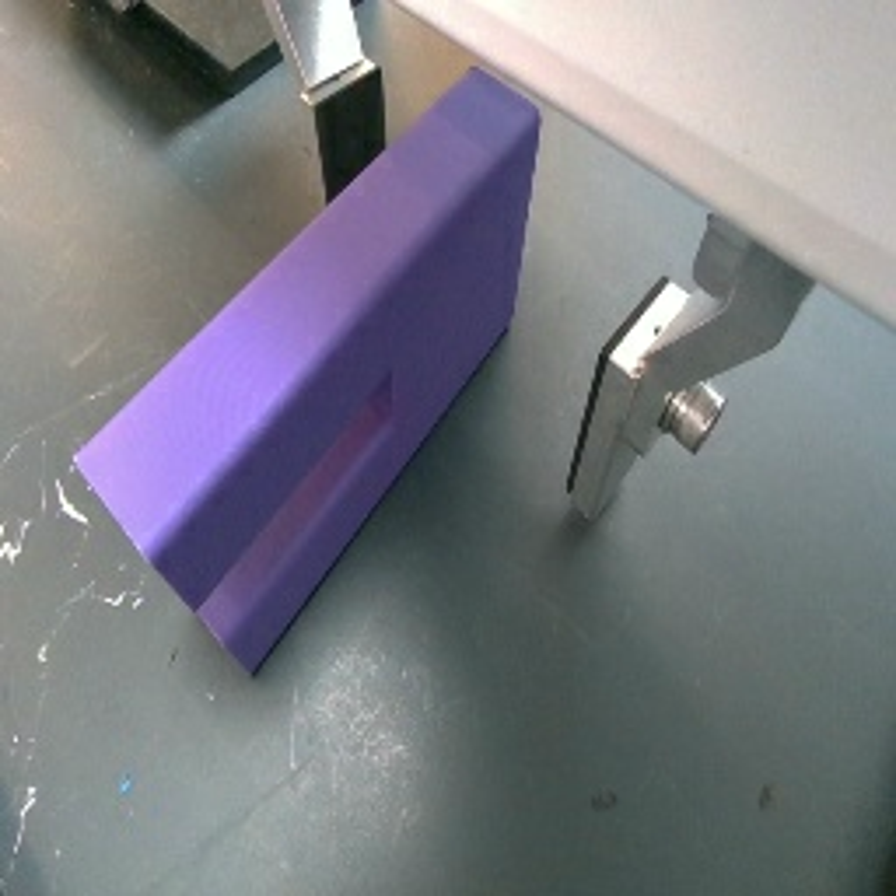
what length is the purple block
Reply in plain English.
I make the purple block about 98 millimeters.

